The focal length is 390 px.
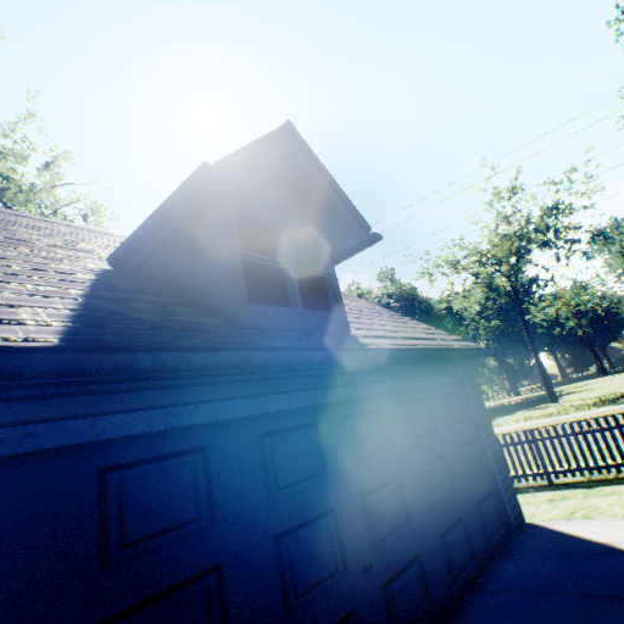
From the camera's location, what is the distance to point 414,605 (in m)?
4.79

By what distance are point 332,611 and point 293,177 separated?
5623 mm

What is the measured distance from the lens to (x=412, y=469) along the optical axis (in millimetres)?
5728

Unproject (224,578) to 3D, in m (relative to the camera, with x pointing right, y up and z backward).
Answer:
(-0.69, -2.12, -3.31)

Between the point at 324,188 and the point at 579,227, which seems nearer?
the point at 324,188

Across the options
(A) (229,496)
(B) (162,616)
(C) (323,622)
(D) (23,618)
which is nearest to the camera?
(D) (23,618)

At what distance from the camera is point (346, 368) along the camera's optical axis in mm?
5358

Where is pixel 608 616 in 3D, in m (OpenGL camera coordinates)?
(3.23, -3.28, -4.32)

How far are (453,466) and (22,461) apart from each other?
6055 mm

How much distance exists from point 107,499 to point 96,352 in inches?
42.1

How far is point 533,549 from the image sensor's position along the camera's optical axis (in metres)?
6.47

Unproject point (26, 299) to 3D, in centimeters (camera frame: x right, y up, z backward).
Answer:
(-240, 12, -339)

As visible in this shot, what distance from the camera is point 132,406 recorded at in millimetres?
3184

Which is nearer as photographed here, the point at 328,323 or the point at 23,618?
the point at 23,618

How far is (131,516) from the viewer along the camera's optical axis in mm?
2977

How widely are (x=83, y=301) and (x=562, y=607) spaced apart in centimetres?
629

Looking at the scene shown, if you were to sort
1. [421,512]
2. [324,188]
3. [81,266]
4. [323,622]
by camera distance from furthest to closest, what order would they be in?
1. [324,188]
2. [421,512]
3. [81,266]
4. [323,622]

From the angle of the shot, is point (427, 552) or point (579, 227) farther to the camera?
point (579, 227)

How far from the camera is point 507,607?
5.01 meters

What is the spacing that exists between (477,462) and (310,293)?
180 inches

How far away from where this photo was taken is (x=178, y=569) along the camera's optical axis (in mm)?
3087

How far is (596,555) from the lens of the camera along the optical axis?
5704 mm

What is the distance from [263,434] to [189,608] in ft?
4.72
